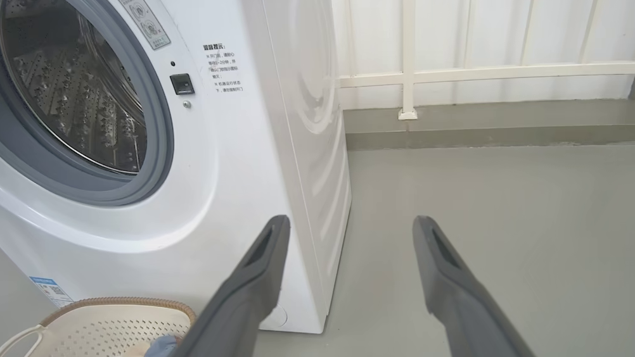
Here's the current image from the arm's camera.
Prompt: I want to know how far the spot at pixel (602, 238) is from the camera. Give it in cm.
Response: About 62.3 centimeters

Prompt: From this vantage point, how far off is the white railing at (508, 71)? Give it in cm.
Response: About 98.0 centimeters

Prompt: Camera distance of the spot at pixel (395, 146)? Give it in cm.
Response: About 108.9 centimeters

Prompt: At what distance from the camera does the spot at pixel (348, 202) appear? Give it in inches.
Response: About 32.2 inches

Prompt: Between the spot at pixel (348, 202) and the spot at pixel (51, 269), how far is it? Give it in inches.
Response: About 24.3 inches

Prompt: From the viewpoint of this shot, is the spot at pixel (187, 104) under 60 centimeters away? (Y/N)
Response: Y

